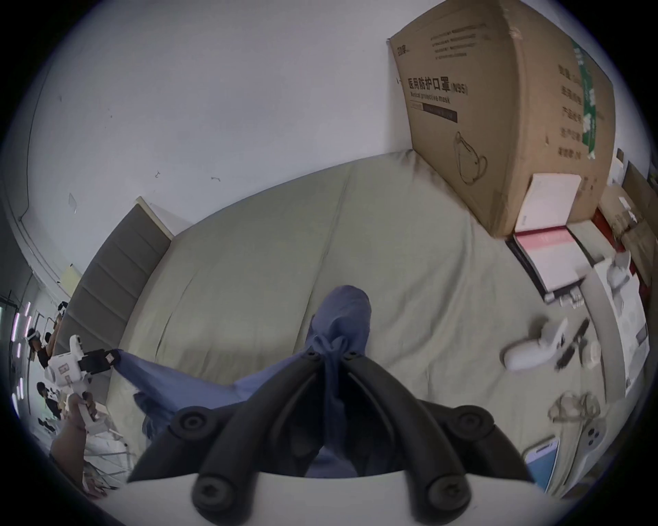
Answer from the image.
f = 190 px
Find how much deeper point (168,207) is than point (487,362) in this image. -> Around 700mm, I think.
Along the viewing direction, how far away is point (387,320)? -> It's roughly 293mm from the lens.
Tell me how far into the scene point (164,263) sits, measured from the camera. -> Around 800mm.
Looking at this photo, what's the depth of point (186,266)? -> Roughly 657mm.
